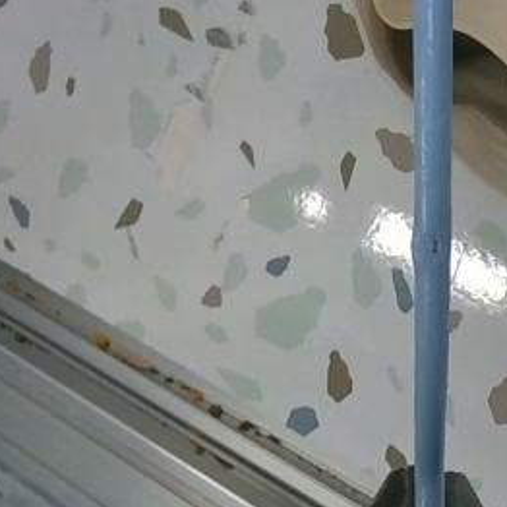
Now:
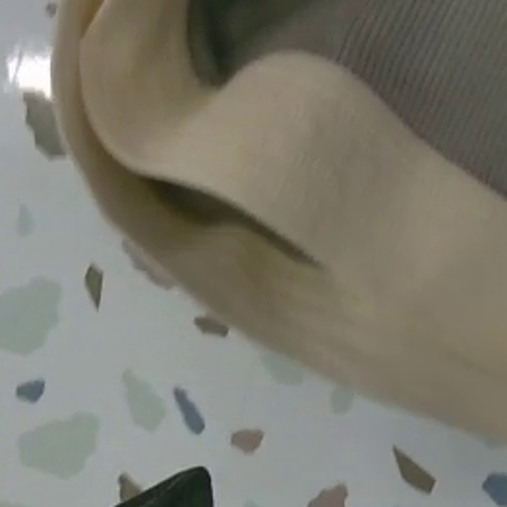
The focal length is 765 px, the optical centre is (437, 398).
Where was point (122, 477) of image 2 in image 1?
[333, 353]
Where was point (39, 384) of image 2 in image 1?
[285, 259]
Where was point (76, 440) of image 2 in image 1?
[304, 314]
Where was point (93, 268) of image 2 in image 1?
[349, 154]
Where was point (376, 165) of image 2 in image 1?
out of view
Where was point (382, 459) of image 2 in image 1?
out of view
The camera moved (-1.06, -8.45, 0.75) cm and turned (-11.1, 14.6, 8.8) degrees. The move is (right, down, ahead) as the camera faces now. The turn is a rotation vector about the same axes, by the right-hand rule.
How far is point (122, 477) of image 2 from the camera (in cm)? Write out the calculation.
Match in image 1: (333, 353)
Lens distortion: small
Without the rotation = (333, 353) rotated by (11.1, -14.6, -8.8) degrees = (98, 226)
Shift in y = 226 - 477 = -251 px
Pixels from centre = 226 - 398 = -172 px
Depth = (focal length * move down - pixels from centre * move ahead) / shift = (765 * (-8.45) - (-172) * 0.75) / (-251) = (-6464.25 - (-129)) / (-251) = -6335.25 / (-251) = 25.2 cm
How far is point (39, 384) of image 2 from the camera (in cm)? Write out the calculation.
Match in image 1: (285, 259)
Lens distortion: small
Without the rotation = (285, 259) rotated by (11.1, -14.6, -8.8) degrees = (15, 122)
Shift in y = 122 - 384 = -262 px
Pixels from centre = 122 - 398 = -276 px
Depth = (focal length * move down - pixels from centre * move ahead) / shift = (765 * (-8.45) - (-276) * 0.75) / (-262) = (-6464.25 - (-207)) / (-262) = -6257.25 / (-262) = 23.9 cm
